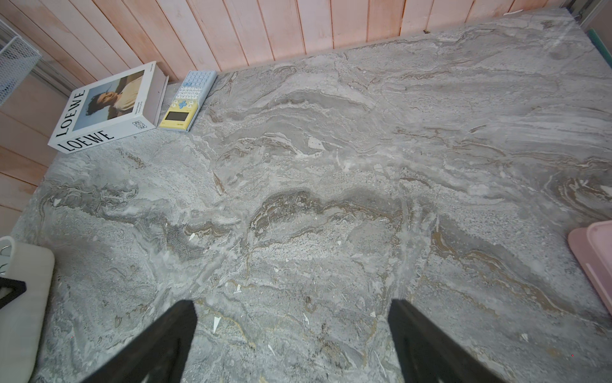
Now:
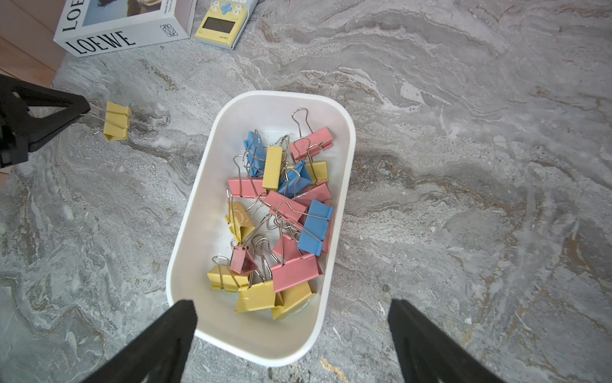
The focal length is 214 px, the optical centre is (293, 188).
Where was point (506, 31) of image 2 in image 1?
[373, 94]
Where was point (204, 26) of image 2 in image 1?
[166, 118]
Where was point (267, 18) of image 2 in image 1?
[214, 106]
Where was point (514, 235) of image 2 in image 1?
[397, 236]
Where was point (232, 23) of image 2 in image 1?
[187, 113]
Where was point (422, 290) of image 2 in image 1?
[336, 295]
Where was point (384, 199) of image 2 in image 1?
[302, 226]
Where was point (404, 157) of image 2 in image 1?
[314, 191]
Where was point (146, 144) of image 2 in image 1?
[117, 214]
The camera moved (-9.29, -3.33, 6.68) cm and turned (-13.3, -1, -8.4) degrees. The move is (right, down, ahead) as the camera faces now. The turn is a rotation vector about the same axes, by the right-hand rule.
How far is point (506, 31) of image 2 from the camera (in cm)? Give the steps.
In image 1: (373, 94)
Lens distortion: small, but non-square pixels can throw off triangulation
Depth by eye ≈ 27.0 cm
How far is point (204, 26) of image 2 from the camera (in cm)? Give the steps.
In image 1: (166, 118)
Lens distortion: small, but non-square pixels can throw off triangulation
Depth by eye ≈ 36.8 cm
